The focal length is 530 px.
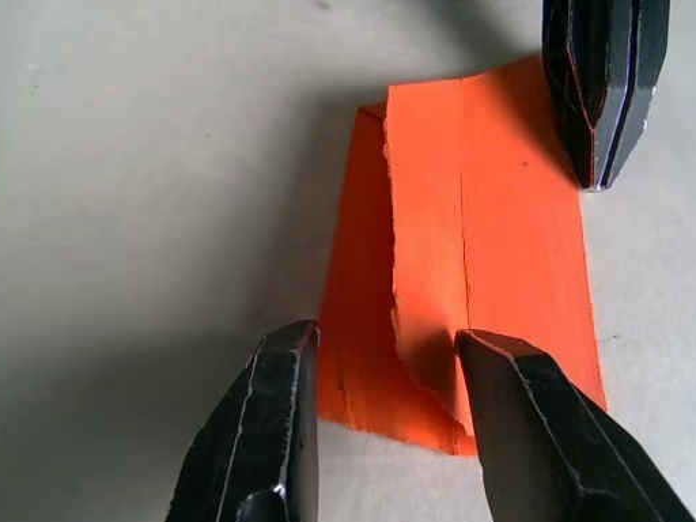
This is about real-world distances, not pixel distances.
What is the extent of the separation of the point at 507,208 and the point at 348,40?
0.06 metres

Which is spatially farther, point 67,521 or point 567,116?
point 567,116

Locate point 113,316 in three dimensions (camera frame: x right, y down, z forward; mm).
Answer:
(-43, 10, 96)

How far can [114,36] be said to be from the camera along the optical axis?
0.398ft

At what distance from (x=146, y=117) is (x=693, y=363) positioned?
0.16 m

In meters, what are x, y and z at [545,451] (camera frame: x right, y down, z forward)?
(0.025, 0.024, 0.065)

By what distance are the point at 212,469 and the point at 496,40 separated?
16.7cm

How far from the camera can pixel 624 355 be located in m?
0.14

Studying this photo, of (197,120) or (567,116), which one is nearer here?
(197,120)

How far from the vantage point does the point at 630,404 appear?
5.27 inches

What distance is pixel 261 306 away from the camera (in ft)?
0.35

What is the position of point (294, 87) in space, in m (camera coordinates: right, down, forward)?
(-0.013, -0.043, 0.135)

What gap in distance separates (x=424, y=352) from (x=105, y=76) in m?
0.09

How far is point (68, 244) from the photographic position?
3.90 inches

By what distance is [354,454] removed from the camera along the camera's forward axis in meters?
0.10

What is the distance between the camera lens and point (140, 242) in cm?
10.4

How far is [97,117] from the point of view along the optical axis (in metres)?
0.11

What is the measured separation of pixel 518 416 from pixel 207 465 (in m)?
0.04

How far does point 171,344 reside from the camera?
98 millimetres

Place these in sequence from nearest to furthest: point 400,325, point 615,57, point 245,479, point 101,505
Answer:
point 245,479 < point 101,505 < point 400,325 < point 615,57

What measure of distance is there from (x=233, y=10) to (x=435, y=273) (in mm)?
85

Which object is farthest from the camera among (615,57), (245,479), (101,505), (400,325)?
(615,57)
